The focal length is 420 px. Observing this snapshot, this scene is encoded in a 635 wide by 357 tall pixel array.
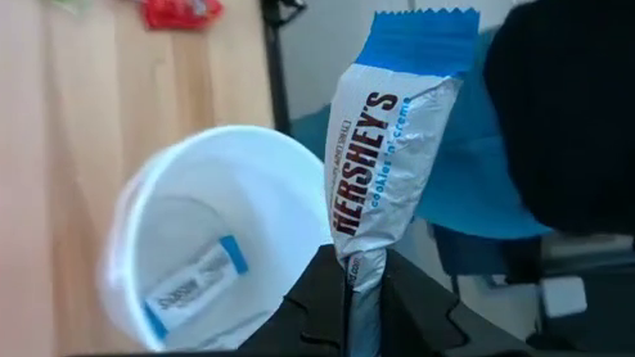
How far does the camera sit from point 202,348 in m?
0.29

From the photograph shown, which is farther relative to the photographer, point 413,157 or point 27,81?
point 27,81

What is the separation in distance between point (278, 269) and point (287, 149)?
0.343ft

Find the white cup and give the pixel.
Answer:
[140, 242]

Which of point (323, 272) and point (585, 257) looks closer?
point (323, 272)

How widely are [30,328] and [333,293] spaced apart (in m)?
0.25

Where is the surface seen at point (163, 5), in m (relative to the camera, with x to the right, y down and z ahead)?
(-0.121, -0.136, 0.335)

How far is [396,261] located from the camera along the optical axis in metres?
0.09

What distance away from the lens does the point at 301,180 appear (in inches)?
10.91

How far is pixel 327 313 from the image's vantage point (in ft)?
0.23

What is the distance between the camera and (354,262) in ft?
0.29

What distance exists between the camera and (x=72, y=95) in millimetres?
286

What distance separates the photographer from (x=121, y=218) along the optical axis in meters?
0.20

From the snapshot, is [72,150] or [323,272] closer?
[323,272]

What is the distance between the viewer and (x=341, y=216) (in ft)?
0.29

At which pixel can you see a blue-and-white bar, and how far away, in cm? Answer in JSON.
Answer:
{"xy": [374, 152], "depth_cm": 8.5}

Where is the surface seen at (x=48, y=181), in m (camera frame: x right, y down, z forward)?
(-0.171, 0.002, 0.265)

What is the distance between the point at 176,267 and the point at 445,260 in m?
1.05

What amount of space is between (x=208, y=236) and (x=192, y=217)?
0.02m
